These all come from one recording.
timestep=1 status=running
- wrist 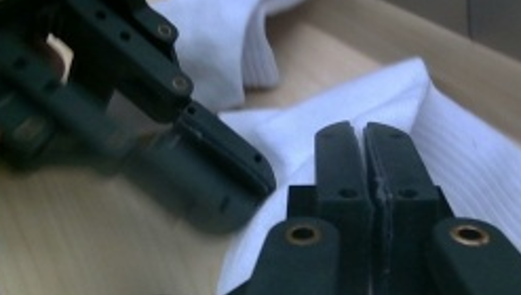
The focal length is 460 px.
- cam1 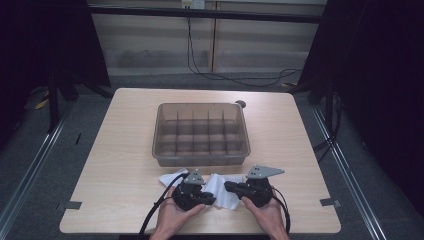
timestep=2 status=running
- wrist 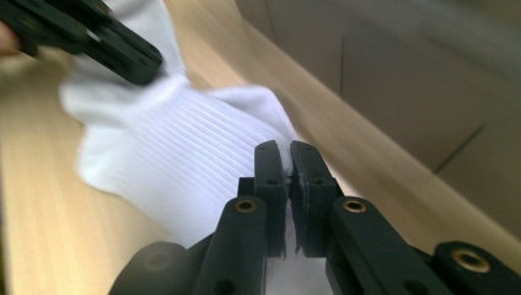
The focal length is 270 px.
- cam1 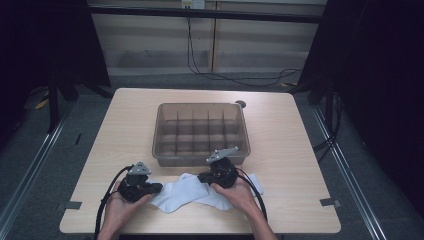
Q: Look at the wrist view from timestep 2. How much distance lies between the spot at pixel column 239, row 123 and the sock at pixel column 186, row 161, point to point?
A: 3.5cm
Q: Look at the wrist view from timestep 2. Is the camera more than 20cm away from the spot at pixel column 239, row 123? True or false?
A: false
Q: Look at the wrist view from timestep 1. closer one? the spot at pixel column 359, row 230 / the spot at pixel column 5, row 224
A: the spot at pixel column 359, row 230
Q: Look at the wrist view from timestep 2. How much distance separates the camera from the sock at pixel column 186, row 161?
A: 14.3cm
